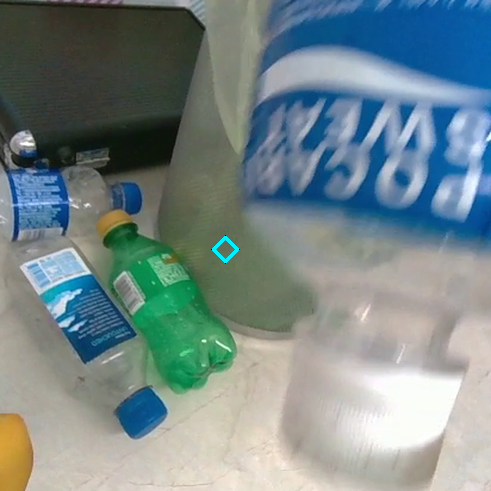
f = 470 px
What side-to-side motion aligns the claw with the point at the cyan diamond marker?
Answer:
2.6 cm to the left
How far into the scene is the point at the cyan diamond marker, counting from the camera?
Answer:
About 34.9 cm
